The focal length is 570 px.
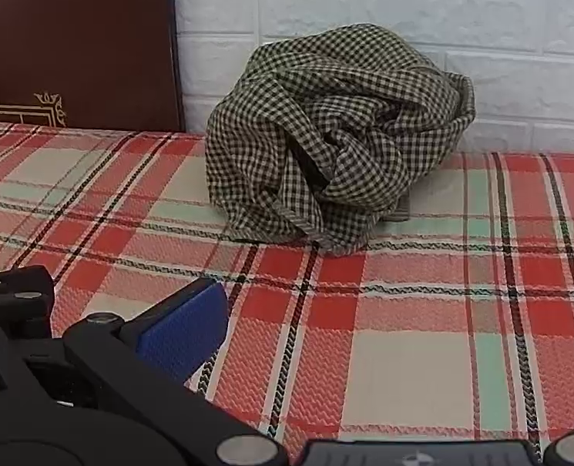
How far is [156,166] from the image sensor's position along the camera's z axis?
1.922ft

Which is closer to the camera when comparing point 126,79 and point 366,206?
point 366,206

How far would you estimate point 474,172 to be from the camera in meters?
0.52

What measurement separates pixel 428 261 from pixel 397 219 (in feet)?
0.19

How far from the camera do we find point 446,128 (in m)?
0.44

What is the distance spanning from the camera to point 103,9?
1.980ft

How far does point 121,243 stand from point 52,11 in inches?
13.04

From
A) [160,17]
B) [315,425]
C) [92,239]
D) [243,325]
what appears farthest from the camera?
[160,17]

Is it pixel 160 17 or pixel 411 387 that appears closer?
pixel 411 387

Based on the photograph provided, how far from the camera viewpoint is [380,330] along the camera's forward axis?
38.2cm

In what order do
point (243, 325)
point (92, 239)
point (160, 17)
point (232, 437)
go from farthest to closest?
point (160, 17), point (92, 239), point (243, 325), point (232, 437)

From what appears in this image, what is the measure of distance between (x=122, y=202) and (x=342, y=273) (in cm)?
23.1

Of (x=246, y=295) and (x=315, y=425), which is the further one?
(x=246, y=295)

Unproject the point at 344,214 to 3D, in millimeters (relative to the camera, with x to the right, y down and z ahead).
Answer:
(45, -15, 451)

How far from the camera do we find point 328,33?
21.27 inches

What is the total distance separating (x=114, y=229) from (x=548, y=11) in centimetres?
46.4

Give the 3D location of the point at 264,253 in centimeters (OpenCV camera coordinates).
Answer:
(-1.8, 1.6, 46.4)

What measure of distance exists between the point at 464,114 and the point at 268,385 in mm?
274

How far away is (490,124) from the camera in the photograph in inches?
22.90

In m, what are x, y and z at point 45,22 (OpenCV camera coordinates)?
(-0.308, -0.238, 0.632)

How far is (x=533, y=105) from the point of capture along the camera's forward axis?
55.7 centimetres

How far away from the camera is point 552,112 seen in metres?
0.56

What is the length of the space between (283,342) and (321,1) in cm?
35.2
